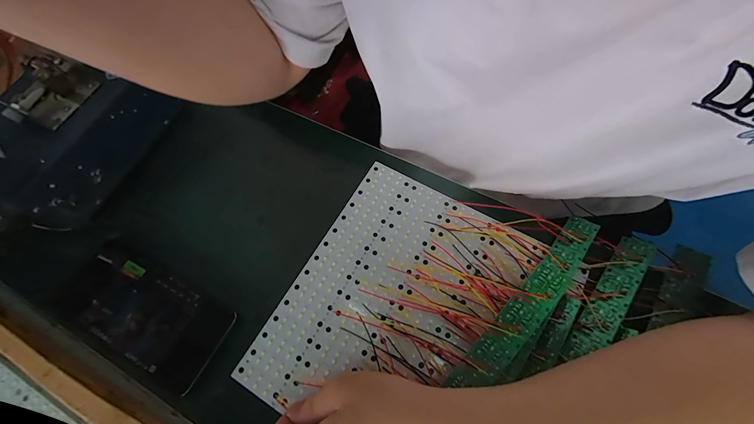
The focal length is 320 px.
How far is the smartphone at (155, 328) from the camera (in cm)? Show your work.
Edge pixels: (81, 269), (211, 358)
Actual size parallel to the image plane ≈ 13.8 cm
Apparent size = √((211 − 81)² + (358 − 269)²) = 158 px
Depth = focal length × actual size / apparent size = 320 × 13.8 / 158 = 27.9 cm
